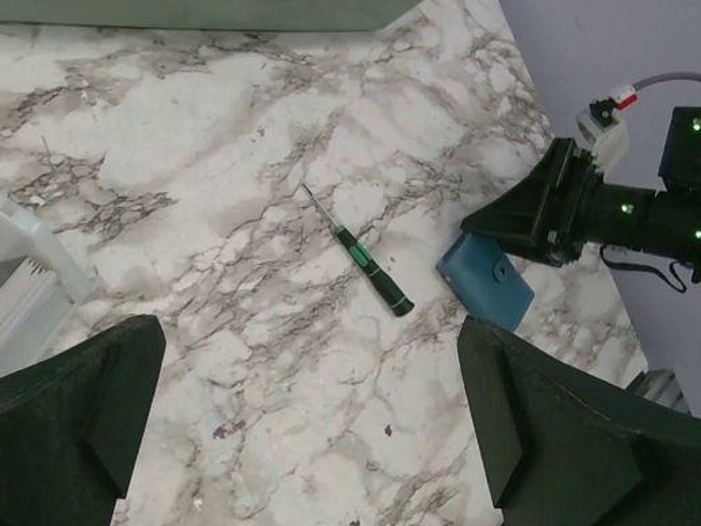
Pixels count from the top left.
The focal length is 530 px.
depth reading for the point at (238, 184) (cm): 42.4
depth reading for the point at (431, 106) (cm): 59.3
depth reading for the point at (141, 494) (cm): 32.8
depth reading for the point at (19, 323) (cm): 26.6
depth reading for the point at (617, 450) (cm): 7.3
